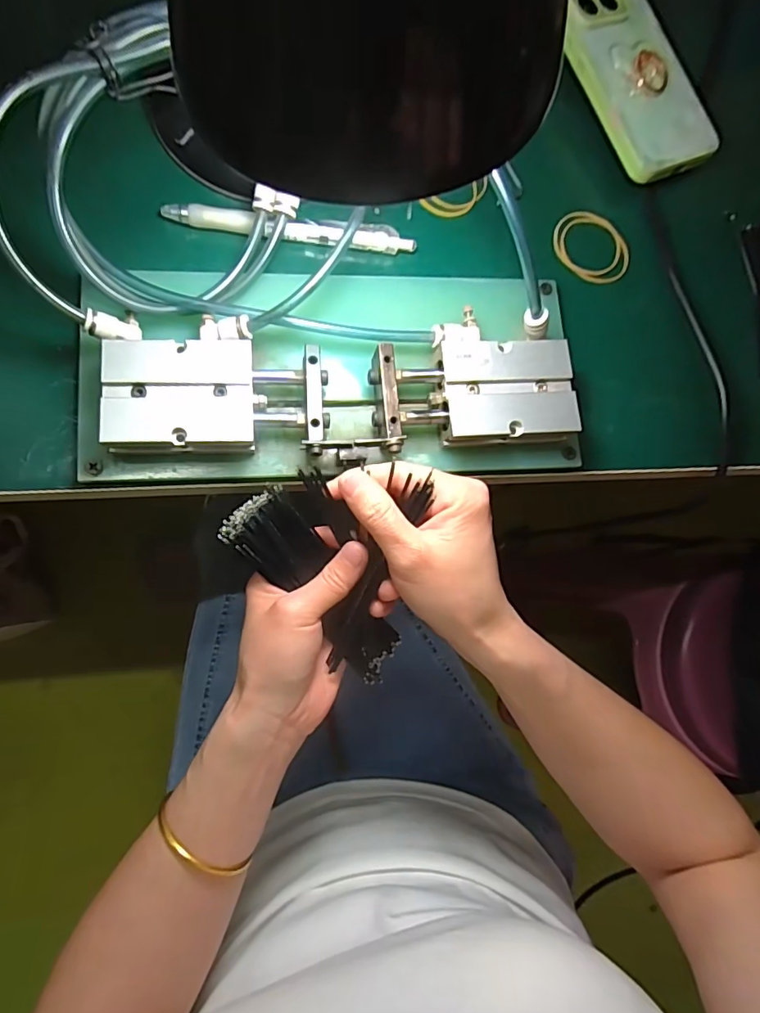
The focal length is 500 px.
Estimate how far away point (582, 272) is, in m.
0.32
